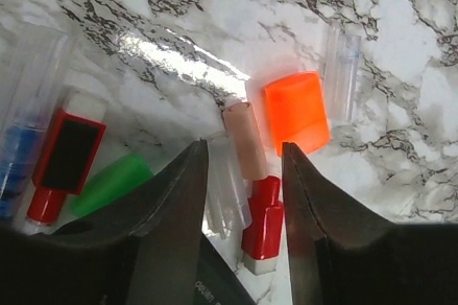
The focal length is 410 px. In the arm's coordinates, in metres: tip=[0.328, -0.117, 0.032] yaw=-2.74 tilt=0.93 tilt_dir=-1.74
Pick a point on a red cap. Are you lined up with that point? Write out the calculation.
Red cap: at (47, 203)
Spot straight below the gripper: (222, 143)
Gap right in the image ≈ -0.064 m
Gap up in the image ≈ -0.008 m
Image right, in the arm's axes = (cos(yaw), sin(yaw)) = (cos(-2.74), sin(-2.74)) = (-0.920, -0.391)
Image up, in the arm's axes = (-sin(yaw), cos(yaw)) = (0.391, -0.920)
Move = gap right × image right + gap up × image up = -0.064 × (-0.920, -0.391) + (-0.008) × (0.391, -0.920) = (0.056, 0.032) m
Goal = tip + move = (0.328, -0.117) + (0.056, 0.032) = (0.384, -0.085) m
Distance to move = √(0.056² + 0.032²) = 0.064 m
Lined up (within 0.02 m)? 0.064 ≥ 0.02, so no
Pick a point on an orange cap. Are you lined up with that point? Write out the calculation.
Orange cap: at (295, 106)
Spot straight below the gripper: (222, 143)
Gap right in the image ≈ 0.029 m
Gap up in the image ≈ 0.014 m
Image right, in the arm's axes = (cos(yaw), sin(yaw)) = (cos(-2.74), sin(-2.74)) = (-0.920, -0.391)
Image up, in the arm's axes = (-sin(yaw), cos(yaw)) = (0.391, -0.920)
Move = gap right × image right + gap up × image up = 0.029 × (-0.920, -0.391) + 0.014 × (0.391, -0.920) = (-0.021, -0.024) m
Goal = tip + move = (0.328, -0.117) + (-0.021, -0.024) = (0.307, -0.141) m
Distance to move = √((-0.021)² + (-0.024)²) = 0.032 m
Lined up (within 0.02 m)? 0.032 ≥ 0.02, so no
